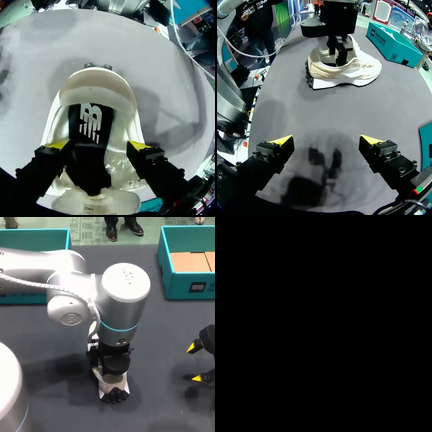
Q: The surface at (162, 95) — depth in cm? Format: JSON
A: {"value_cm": 18.5}
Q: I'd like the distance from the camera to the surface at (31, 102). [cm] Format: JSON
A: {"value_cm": 14.0}
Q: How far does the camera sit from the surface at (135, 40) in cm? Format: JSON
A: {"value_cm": 16.5}
